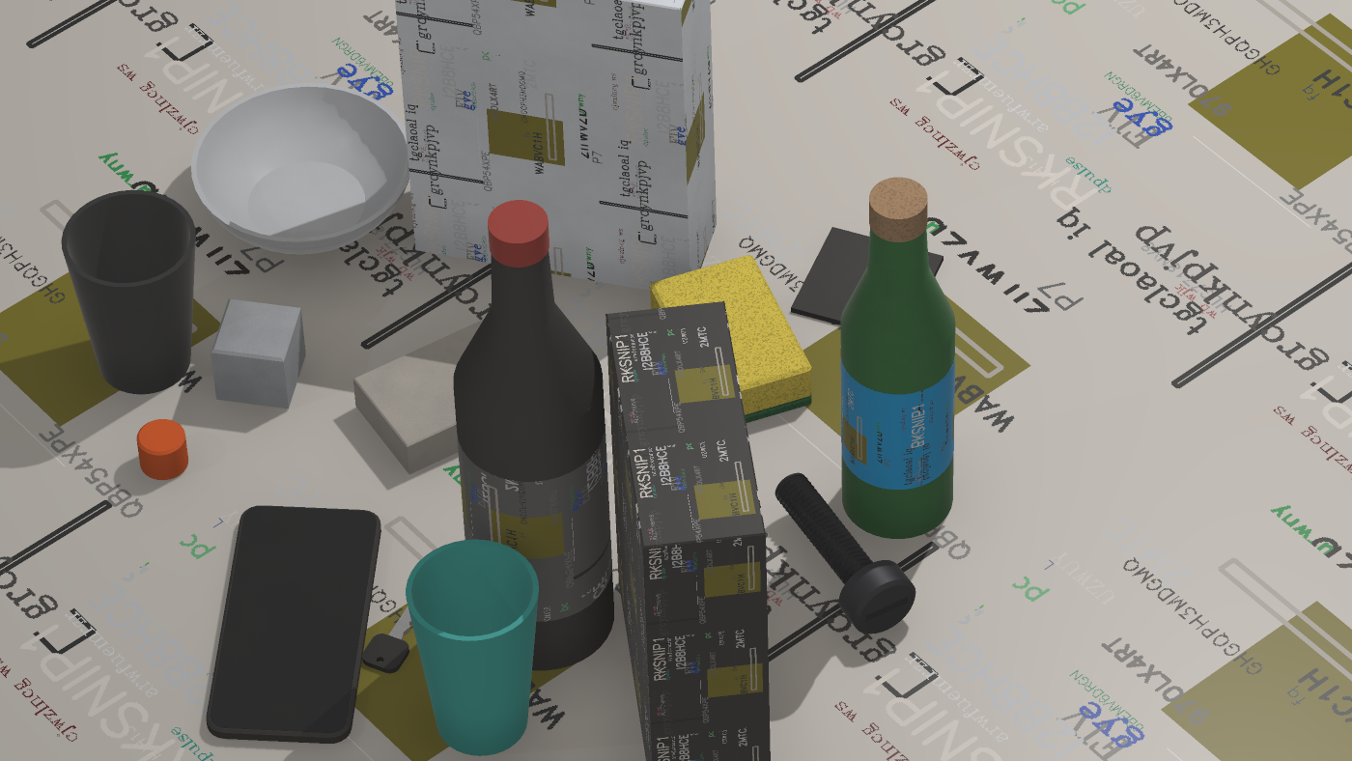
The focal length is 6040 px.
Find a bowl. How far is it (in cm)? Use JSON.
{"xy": [301, 167], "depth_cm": 342.8}
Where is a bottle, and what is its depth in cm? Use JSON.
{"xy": [537, 441], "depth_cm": 304.6}
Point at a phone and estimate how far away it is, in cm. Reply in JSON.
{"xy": [295, 625], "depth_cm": 319.3}
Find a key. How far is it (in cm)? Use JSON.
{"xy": [389, 647], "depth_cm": 318.8}
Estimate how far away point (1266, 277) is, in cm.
335.7
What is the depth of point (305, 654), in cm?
318.0
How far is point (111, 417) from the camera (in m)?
3.31
